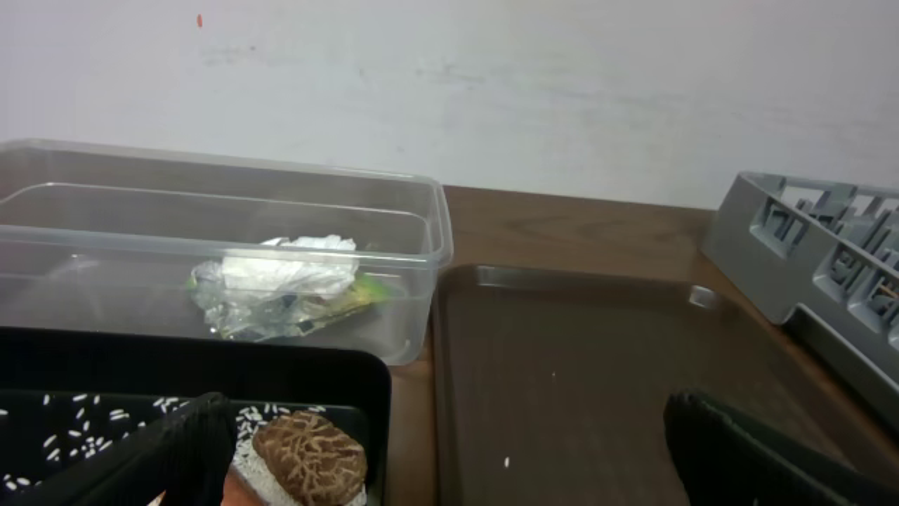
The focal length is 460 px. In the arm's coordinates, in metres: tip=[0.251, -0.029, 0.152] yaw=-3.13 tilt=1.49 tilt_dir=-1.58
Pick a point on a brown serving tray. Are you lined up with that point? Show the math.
Brown serving tray: at (569, 349)
Going straight down, the gripper lands: below the image
Gap right in the image ≈ 0.122 m
Gap up in the image ≈ 0.213 m
Image right, in the arm's axes = (cos(yaw), sin(yaw)) = (cos(-3.13), sin(-3.13)) = (-1.000, -0.012)
Image up, in the arm's axes = (-sin(yaw), cos(yaw)) = (0.012, -1.000)
Move = gap right × image right + gap up × image up = 0.122 × (-1.000, -0.012) + 0.213 × (0.012, -1.000) = (-0.119, -0.214) m
New position = tip + move = (0.251, -0.029) + (-0.119, -0.214) = (0.132, -0.243) m
Length of the move = √((-0.119)² + (-0.214)²) = 0.245 m
Lined up (within 0.02 m)? 0.245 ≥ 0.02, so no
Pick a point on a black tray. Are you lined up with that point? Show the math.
Black tray: at (132, 370)
Going straight down, the gripper lands: below the image
Gap right in the image ≈ -0.167 m
Gap up in the image ≈ 0.131 m
Image right, in the arm's axes = (cos(yaw), sin(yaw)) = (cos(-3.13), sin(-3.13)) = (-1.000, -0.012)
Image up, in the arm's axes = (-sin(yaw), cos(yaw)) = (0.012, -1.000)
Move = gap right × image right + gap up × image up = -0.167 × (-1.000, -0.012) + 0.131 × (0.012, -1.000) = (0.169, -0.129) m
New position = tip + move = (0.251, -0.029) + (0.169, -0.129) = (0.420, -0.158) m
Length of the move = √(0.169² + (-0.129)²) = 0.213 m
Lined up (within 0.02 m)? 0.213 ≥ 0.02, so no
